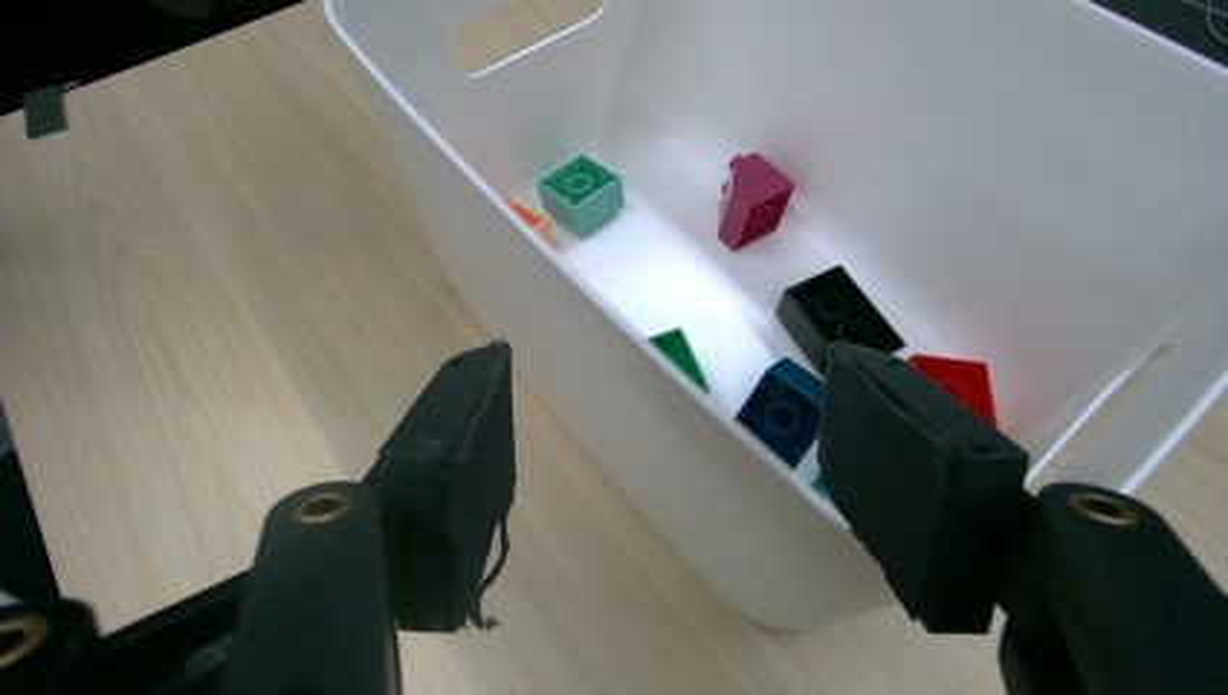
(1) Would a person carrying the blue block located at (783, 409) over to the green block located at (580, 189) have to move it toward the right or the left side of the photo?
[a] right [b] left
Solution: [b] left
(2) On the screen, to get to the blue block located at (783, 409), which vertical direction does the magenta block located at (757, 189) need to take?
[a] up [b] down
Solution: [b] down
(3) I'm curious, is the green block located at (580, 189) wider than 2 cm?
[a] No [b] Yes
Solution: [b] Yes
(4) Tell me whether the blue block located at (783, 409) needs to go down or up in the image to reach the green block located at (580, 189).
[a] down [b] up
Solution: [b] up
